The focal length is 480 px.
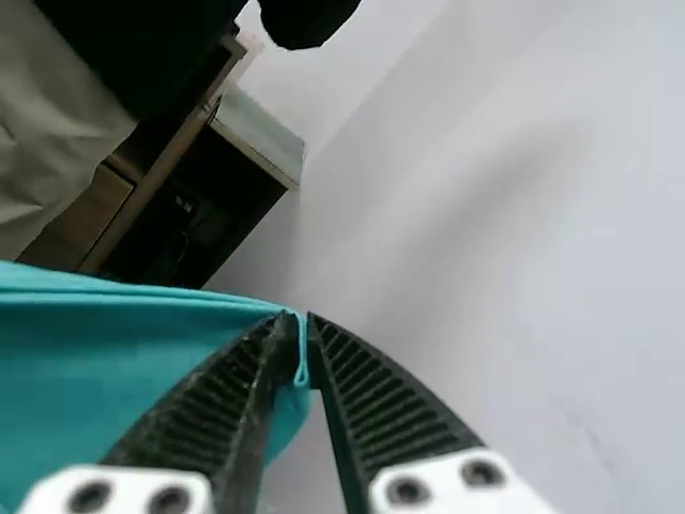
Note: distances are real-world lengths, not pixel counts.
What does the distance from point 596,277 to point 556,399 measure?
16.5cm

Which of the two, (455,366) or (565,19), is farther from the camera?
(565,19)

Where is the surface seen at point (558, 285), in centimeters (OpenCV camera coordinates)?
(30.2, 4.9, 66.6)

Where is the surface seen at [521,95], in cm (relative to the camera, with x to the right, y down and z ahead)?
(33.6, -27.9, 88.5)

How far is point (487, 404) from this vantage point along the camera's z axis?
2.179 ft

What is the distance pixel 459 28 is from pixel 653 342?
847 millimetres

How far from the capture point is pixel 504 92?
92.2 centimetres

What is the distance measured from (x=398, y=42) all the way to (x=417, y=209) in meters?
0.566

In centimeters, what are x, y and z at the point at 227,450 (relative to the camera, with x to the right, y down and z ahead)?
(-1.9, 3.4, 8.4)

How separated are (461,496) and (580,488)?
57.0 centimetres

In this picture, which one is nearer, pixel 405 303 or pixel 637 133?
pixel 637 133

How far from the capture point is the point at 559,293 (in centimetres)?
65.9

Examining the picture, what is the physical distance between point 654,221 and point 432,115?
1.783ft

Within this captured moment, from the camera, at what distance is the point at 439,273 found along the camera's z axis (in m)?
0.832

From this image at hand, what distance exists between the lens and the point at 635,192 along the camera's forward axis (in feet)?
2.110

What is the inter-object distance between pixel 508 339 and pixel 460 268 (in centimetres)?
15.7

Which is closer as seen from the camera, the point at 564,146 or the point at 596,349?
the point at 596,349

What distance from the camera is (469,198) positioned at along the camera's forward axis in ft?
2.831

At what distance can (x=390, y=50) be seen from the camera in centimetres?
128.0

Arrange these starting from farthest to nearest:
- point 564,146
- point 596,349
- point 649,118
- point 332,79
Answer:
point 332,79 > point 564,146 > point 649,118 > point 596,349

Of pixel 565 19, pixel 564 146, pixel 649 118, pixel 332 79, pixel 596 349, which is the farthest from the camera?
pixel 332 79

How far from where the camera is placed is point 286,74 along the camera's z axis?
1.393 meters

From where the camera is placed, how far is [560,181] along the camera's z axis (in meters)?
0.739
